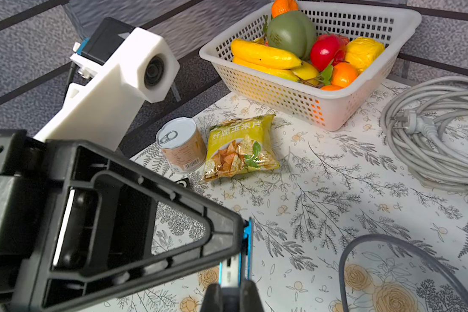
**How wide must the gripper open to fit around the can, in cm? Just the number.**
7.1

